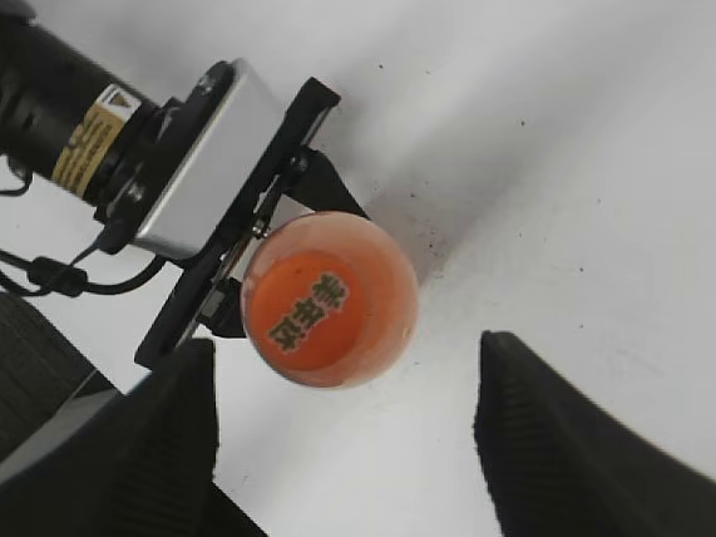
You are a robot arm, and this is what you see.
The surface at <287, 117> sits 12.0in from the camera.
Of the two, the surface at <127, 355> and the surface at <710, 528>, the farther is the surface at <127, 355>.
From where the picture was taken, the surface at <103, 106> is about 10.6in away.
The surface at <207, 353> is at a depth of 4.3in.
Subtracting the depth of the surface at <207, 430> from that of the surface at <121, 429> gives -1.1in.
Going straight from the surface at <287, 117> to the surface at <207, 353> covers 8.5in.
